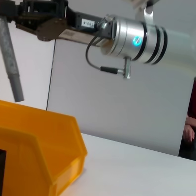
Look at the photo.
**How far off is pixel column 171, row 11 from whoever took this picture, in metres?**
0.789 metres.

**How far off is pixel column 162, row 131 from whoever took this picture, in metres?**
0.850 metres.

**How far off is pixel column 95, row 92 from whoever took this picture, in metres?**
0.868 metres.

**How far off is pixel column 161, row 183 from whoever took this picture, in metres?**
0.620 metres.

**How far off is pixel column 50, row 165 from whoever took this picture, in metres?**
0.540 metres.

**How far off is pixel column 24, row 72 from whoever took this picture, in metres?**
0.732 metres.

